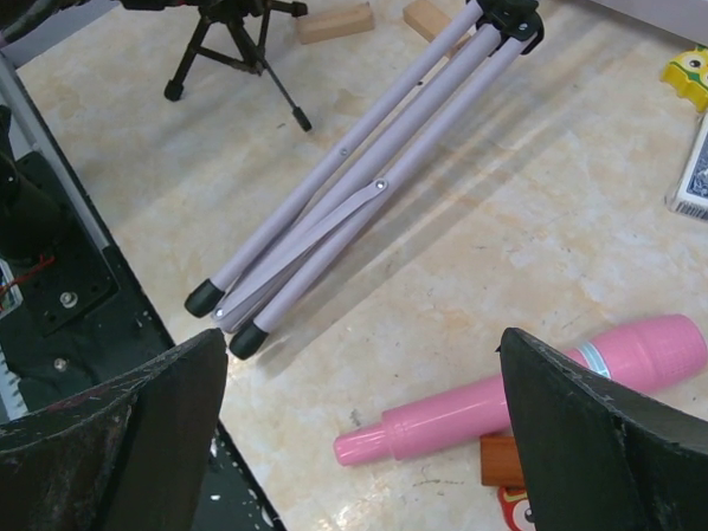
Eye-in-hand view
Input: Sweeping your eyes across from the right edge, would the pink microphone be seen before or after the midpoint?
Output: before
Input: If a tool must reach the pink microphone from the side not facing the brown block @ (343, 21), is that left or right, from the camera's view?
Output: right
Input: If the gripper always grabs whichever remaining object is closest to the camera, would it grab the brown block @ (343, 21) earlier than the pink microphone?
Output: no
